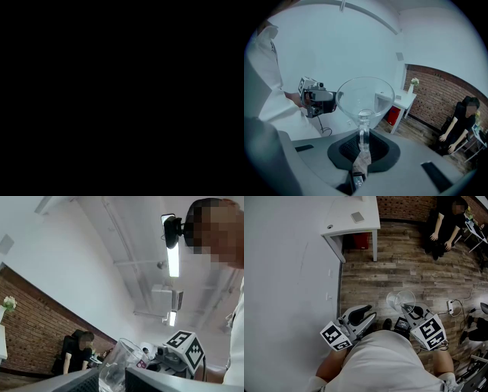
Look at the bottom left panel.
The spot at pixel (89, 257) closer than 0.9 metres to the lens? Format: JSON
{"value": false}
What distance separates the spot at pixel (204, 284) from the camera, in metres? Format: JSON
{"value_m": 2.572}
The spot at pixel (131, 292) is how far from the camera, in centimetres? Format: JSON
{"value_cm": 357.4}
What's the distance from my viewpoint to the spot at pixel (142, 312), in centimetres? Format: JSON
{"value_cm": 417.4}
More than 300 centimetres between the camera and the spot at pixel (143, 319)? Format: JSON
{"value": true}
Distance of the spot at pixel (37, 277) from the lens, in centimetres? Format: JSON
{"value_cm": 116.3}
